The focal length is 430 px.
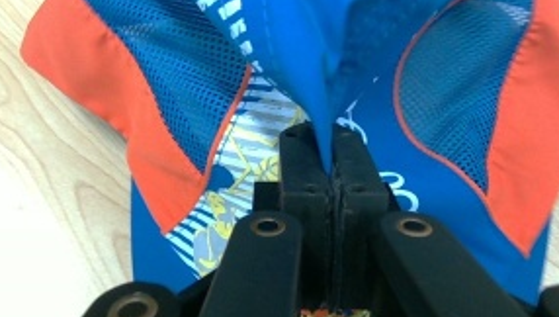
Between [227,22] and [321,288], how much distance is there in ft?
0.20

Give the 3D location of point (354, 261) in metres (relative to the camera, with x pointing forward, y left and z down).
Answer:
(0.083, -0.015, 0.020)

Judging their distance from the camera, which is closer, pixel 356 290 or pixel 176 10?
pixel 356 290

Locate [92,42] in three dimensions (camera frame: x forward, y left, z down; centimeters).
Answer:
(14.5, 6.5, -4.1)

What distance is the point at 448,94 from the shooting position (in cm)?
15.1

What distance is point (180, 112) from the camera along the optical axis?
0.449ft

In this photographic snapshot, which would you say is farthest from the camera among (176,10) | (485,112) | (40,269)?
(40,269)

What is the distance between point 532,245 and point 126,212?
165mm

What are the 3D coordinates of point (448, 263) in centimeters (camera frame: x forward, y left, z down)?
(6.4, -2.5, 1.6)

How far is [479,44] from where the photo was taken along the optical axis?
0.504 ft

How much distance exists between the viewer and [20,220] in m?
0.19

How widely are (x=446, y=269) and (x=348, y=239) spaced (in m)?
0.02

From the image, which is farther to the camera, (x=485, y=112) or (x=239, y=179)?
(x=485, y=112)

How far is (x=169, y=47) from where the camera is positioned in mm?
133

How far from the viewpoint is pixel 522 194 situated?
0.16 m

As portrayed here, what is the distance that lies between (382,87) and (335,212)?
0.07 m

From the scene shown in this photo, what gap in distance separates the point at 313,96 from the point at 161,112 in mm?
65

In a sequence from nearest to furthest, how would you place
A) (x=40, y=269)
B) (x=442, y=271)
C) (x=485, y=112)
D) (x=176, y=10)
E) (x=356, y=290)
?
(x=442, y=271)
(x=356, y=290)
(x=176, y=10)
(x=485, y=112)
(x=40, y=269)

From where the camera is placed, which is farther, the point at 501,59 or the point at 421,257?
the point at 501,59

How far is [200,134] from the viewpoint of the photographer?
137 mm

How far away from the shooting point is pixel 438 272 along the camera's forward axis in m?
0.06

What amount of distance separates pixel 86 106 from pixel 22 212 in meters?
0.06

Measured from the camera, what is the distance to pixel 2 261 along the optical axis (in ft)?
0.60
